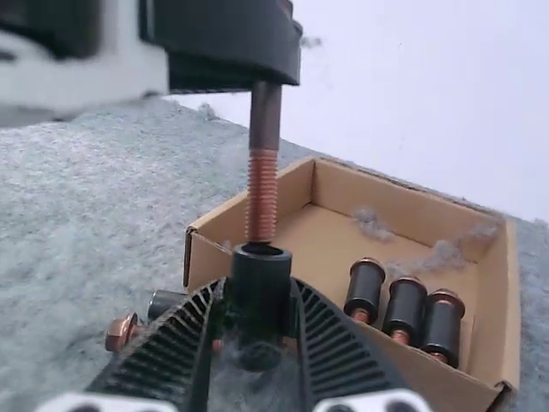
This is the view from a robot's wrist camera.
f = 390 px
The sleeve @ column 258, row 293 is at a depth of 11.4 centimetres.
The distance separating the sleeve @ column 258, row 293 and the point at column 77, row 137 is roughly 35.9 centimetres.
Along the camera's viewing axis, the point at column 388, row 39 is 37.1 centimetres out.
